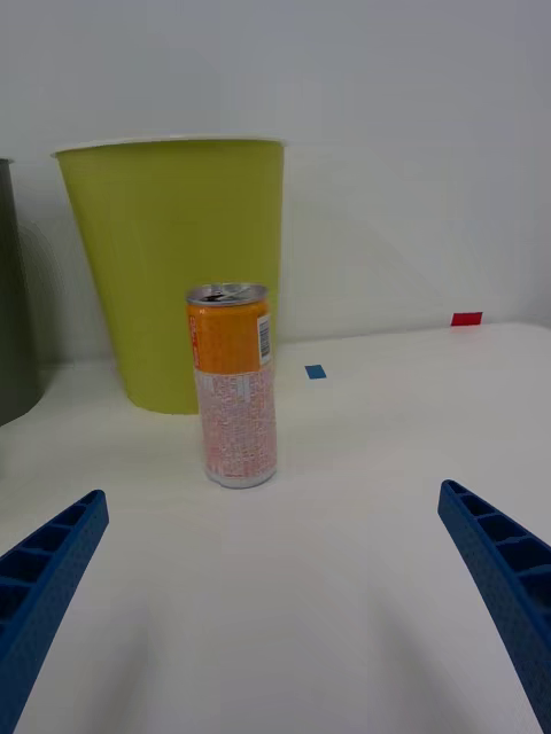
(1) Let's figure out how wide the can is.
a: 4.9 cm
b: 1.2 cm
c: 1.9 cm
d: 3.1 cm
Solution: a: 4.9 cm
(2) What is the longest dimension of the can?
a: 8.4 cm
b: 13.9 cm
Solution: b: 13.9 cm
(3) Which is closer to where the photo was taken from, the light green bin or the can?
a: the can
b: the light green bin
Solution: a: the can
